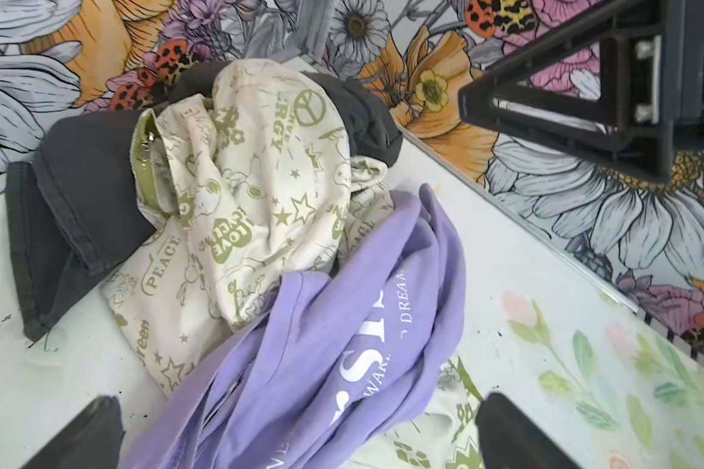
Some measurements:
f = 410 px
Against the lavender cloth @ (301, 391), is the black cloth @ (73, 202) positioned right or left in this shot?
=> Left.
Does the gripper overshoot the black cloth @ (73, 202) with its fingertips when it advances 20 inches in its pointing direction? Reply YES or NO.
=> YES.
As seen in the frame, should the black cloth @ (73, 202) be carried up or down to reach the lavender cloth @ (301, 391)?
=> Down.
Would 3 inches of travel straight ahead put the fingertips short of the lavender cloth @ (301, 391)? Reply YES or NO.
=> YES.
